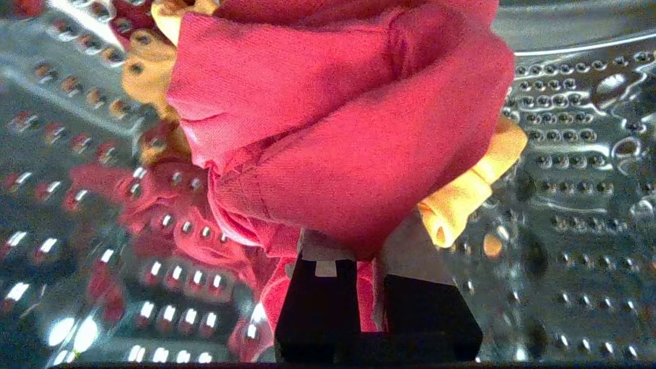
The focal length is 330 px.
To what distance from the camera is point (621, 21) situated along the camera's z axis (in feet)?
0.785

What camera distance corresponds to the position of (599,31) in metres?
0.244

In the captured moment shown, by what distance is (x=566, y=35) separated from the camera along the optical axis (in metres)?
0.251

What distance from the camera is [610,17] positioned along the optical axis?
0.241 meters

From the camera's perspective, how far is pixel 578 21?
0.245m

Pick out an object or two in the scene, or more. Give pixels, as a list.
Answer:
- bright red soft cloth laundry (339, 133)
